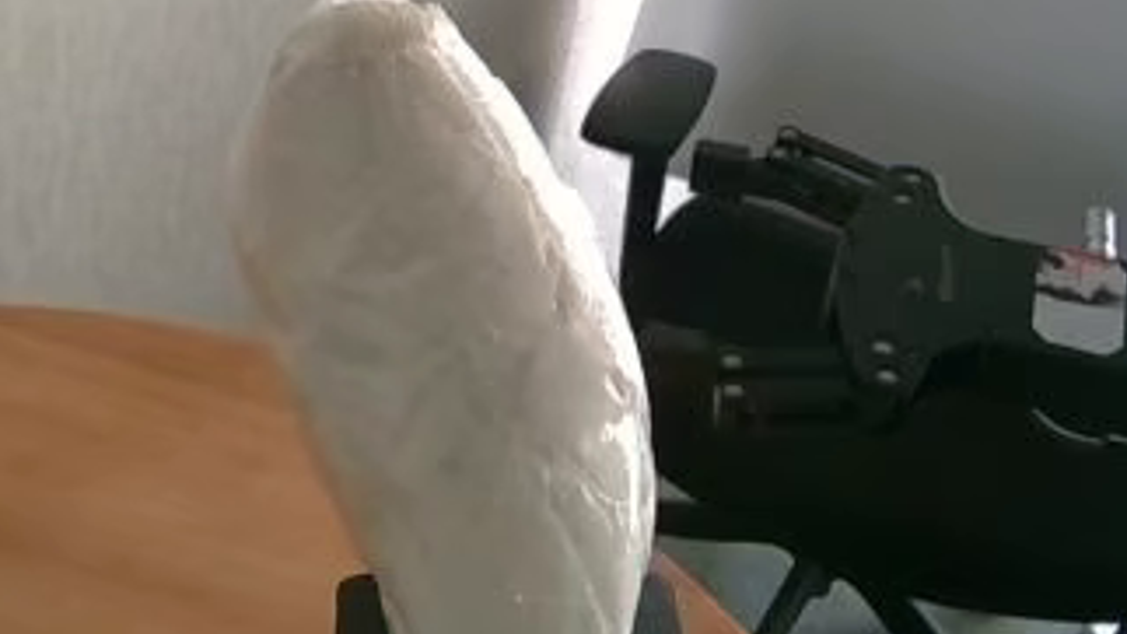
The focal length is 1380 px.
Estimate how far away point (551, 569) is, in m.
0.144
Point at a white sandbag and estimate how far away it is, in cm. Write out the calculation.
Location: (418, 253)
Opposite edges: (329, 474), (638, 371)
Size in the image = √((638 - 329)² + (474 - 371)²) = 326 px
True size ≈ 3.6 cm
Depth = focal length · true size / size in the image = 1380 · 3.6 / 326 = 15.2 cm
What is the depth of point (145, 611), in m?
0.450
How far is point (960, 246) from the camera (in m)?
0.406
